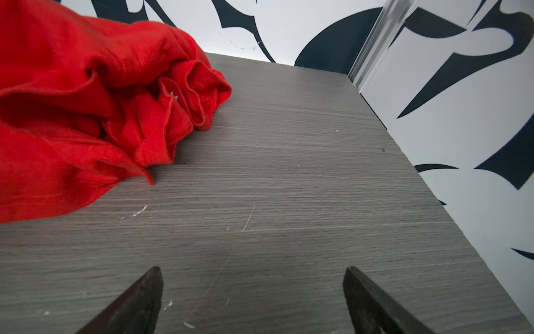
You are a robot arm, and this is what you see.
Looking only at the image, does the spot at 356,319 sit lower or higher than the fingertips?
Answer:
lower
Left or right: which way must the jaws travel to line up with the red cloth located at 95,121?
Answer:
left
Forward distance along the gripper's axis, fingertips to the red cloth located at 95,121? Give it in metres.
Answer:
~0.100 metres
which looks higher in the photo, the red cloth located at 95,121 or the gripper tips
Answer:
the red cloth located at 95,121
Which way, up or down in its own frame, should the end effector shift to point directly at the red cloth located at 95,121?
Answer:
up
